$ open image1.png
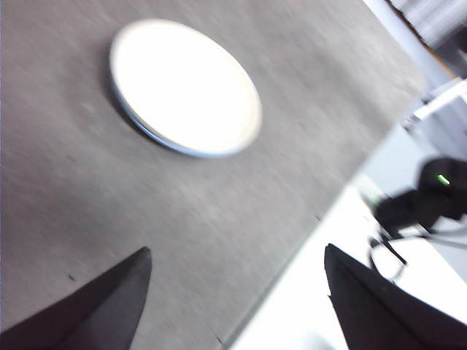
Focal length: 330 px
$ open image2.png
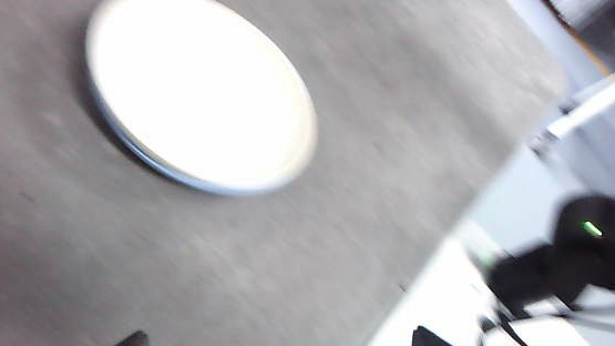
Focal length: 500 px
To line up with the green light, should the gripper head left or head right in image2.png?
right
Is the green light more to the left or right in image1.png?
right
